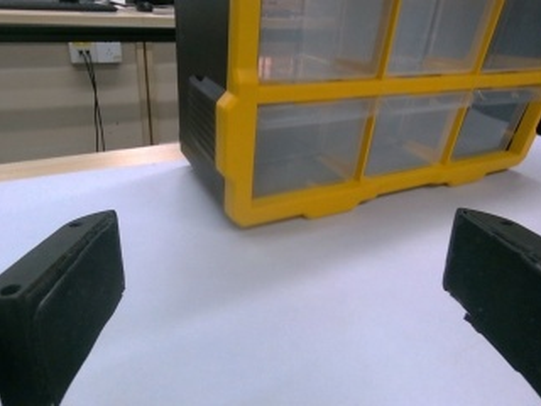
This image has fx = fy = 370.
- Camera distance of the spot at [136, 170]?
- 391 mm.
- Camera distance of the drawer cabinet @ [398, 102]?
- 329 mm.
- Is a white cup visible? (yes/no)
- No.
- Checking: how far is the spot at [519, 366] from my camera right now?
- 77 mm.
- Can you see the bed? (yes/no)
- No.
